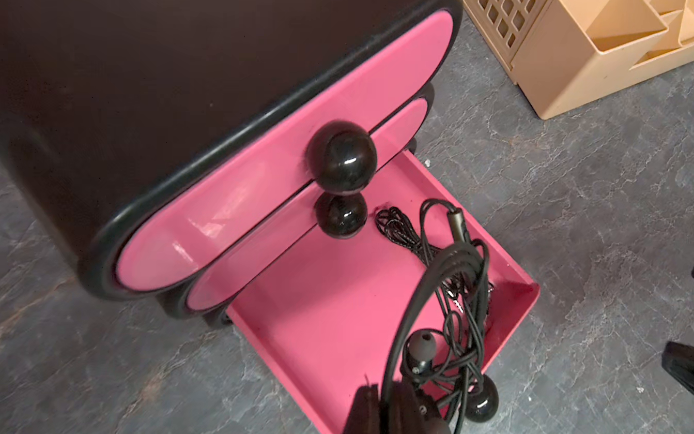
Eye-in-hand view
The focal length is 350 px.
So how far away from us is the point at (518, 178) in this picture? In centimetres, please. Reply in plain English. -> The distance between the camera and the point at (518, 178) comes out to 32.3cm.
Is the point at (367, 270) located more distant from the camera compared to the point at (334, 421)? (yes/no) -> Yes
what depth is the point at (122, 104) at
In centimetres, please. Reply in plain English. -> The image puts the point at (122, 104) at a depth of 12.5cm.
